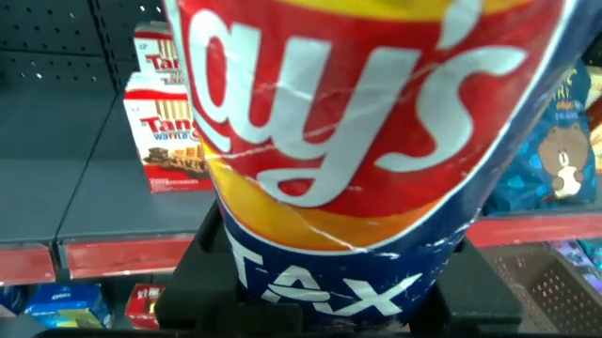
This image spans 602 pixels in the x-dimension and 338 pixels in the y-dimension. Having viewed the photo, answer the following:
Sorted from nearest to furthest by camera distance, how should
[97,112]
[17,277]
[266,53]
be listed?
[266,53], [17,277], [97,112]

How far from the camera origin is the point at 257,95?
4.1cm

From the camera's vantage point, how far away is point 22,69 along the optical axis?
0.44 m

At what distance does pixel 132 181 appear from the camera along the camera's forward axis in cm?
37.0

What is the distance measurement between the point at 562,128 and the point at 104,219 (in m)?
0.56

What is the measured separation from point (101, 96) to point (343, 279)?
52.3cm

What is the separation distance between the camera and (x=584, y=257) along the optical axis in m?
0.80

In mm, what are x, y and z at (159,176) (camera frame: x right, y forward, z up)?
(-154, 345, -10)

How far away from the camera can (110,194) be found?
35.4 centimetres

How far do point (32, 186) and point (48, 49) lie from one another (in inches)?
8.11

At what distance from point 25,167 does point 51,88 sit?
0.528ft

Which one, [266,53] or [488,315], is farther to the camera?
[488,315]

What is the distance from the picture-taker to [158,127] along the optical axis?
0.976ft

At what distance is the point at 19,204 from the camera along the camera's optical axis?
0.33 meters

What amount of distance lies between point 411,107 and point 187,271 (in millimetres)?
65

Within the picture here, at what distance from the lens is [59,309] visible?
0.50m

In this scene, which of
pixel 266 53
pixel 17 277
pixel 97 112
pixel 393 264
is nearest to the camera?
pixel 266 53

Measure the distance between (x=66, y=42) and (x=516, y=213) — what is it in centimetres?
64.4

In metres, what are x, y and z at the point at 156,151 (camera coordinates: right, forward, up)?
(-0.145, 0.318, 0.017)

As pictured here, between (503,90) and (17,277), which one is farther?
(17,277)

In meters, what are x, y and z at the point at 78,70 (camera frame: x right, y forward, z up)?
(-0.321, 0.454, 0.142)

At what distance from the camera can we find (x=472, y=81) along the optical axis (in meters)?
0.04
